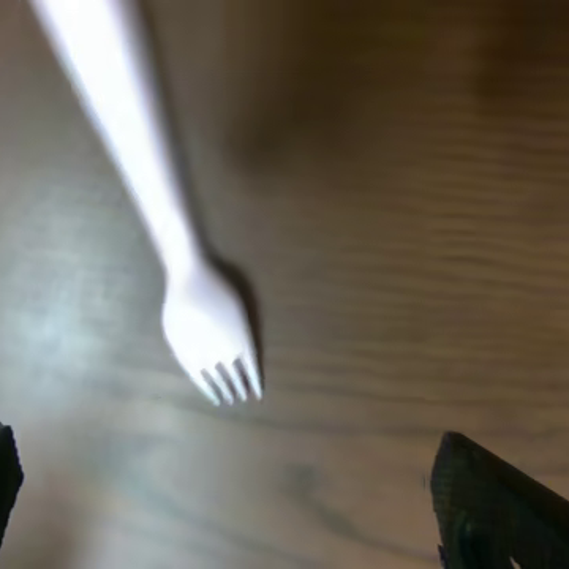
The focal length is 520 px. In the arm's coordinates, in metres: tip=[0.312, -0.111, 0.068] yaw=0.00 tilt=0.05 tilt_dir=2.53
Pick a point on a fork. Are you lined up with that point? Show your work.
Fork: pixel (176, 269)
Spot straight below the gripper: (230, 293)
Offset right in the image ≈ -0.017 m
Offset up in the image ≈ 0.008 m
Image right, in the arm's axes = (cos(yaw), sin(yaw)) = (cos(0.00), sin(0.00)) = (1.000, 0.000)
Image up, in the arm's axes = (-sin(yaw), cos(yaw)) = (0.000, 1.000)
Move = offset right × image right + offset up × image up = -0.017 × (1.000, 0.000) + 0.008 × (0.000, 1.000) = (-0.017, 0.008) m
Goal = tip + move = (0.312, -0.111) + (-0.017, 0.008) = (0.295, -0.103) m
Length of the move = √((-0.017)² + 0.008²) = 0.019 m
Lined up (within 0.02 m)? 0.019 < 0.02, so yes
